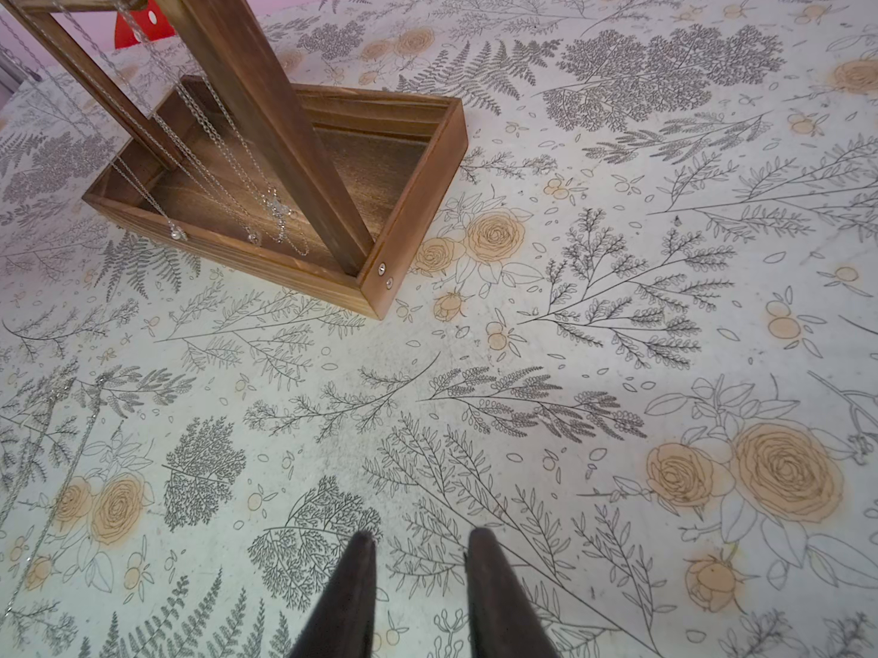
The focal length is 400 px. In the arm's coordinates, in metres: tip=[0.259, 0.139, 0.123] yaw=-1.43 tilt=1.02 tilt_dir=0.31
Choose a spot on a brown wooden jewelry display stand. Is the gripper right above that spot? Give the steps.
Brown wooden jewelry display stand: at (363, 153)
Spot straight below the gripper: (480, 568)
Offset right in the image ≈ -0.076 m
Offset up in the image ≈ 0.279 m
Image right, in the arm's axes = (cos(yaw), sin(yaw)) = (cos(-1.43), sin(-1.43)) = (0.140, -0.990)
Image up, in the arm's axes = (-sin(yaw), cos(yaw)) = (0.990, 0.140)
Move = offset right × image right + offset up × image up = -0.076 × (0.140, -0.990) + 0.279 × (0.990, 0.140) = (0.266, 0.114) m
Target = tip + move = (0.259, 0.139) + (0.266, 0.114) = (0.525, 0.253) m
Length of the move = √(0.266² + 0.114²) = 0.289 m
Lined up (within 0.02 m)? 0.289 ≥ 0.02, so no
